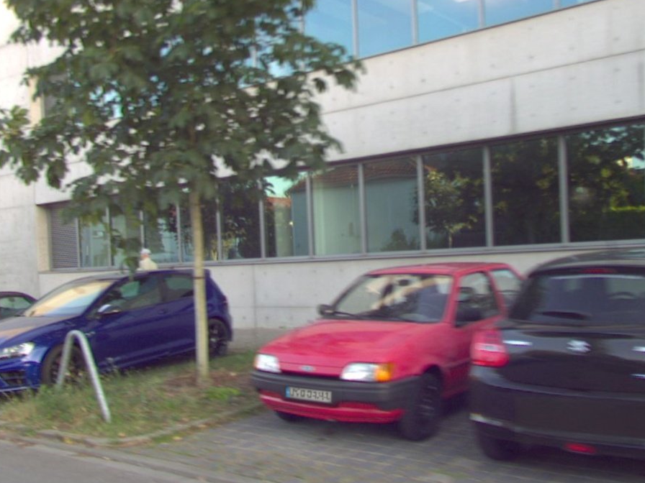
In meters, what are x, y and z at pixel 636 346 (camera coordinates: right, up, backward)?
(1.85, -0.60, -4.29)

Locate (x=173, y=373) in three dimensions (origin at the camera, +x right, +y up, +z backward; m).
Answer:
(-2.02, -1.74, -9.60)

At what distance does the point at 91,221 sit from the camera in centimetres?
775

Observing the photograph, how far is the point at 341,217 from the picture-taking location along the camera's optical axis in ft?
141

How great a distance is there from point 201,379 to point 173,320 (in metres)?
1.83

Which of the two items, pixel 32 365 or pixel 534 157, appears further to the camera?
pixel 534 157

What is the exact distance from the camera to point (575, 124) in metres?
10.9

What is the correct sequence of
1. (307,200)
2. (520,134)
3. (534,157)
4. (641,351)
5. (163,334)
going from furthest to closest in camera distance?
(534,157) > (307,200) > (520,134) > (163,334) > (641,351)

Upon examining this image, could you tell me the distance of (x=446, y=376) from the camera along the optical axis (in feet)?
20.0

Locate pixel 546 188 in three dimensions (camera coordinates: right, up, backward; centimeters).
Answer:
(530, 120, -1731)

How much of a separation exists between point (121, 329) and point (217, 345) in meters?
1.89

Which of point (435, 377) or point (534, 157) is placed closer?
point (435, 377)

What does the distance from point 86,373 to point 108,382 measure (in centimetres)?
148

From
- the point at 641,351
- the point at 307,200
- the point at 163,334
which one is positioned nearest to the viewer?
the point at 641,351

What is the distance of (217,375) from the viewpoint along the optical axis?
29.6 feet

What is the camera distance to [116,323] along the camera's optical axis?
927 centimetres

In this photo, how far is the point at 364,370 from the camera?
228 inches

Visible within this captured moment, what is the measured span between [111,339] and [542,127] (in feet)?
23.2

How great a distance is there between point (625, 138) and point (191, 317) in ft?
38.0

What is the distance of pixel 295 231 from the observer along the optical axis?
4474 cm

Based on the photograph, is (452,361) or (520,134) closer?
(452,361)

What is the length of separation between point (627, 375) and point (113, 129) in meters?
6.11

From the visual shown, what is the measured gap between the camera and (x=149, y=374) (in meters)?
10.1
